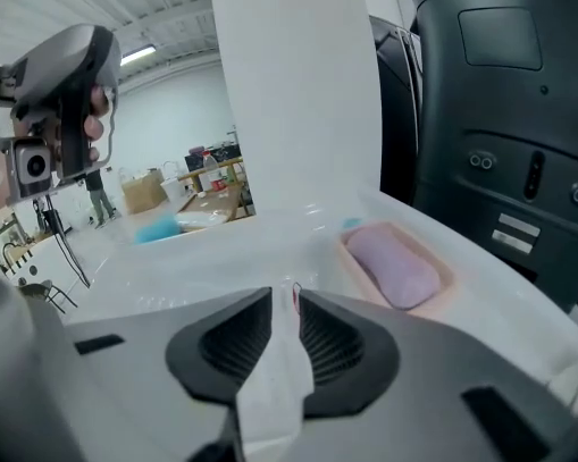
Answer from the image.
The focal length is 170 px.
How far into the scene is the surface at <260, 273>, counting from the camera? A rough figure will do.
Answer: Around 24 centimeters
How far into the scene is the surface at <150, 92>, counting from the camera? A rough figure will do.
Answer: Around 229 centimeters
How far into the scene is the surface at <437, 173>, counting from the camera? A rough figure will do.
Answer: Around 32 centimeters
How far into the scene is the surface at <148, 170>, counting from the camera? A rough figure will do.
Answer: Around 311 centimeters
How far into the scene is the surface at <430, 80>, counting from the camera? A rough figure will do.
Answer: Around 23 centimeters
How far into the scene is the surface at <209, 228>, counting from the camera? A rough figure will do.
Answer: Around 24 centimeters
